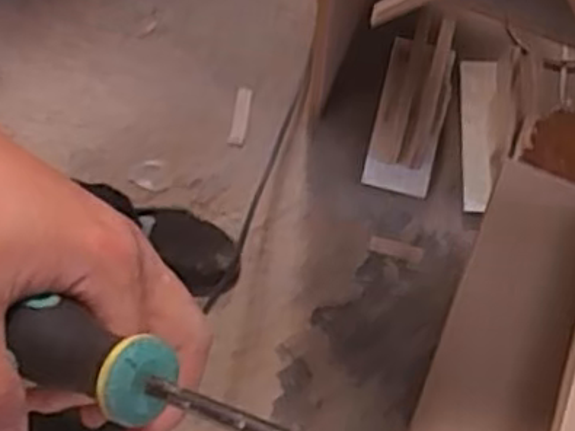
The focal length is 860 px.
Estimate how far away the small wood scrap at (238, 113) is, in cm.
134.7
